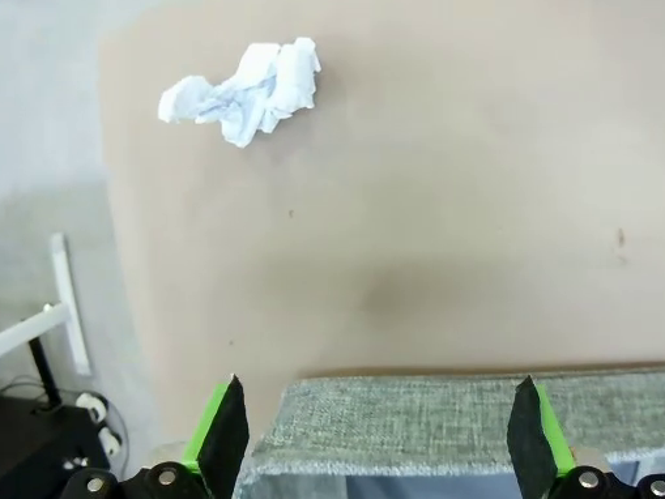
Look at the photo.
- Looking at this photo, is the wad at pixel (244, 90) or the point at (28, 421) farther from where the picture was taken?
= point at (28, 421)
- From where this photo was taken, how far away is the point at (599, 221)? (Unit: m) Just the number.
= 0.24
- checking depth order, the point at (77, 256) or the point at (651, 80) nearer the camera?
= point at (651, 80)
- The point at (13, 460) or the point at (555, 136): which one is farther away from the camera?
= point at (13, 460)
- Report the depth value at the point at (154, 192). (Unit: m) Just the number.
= 0.29
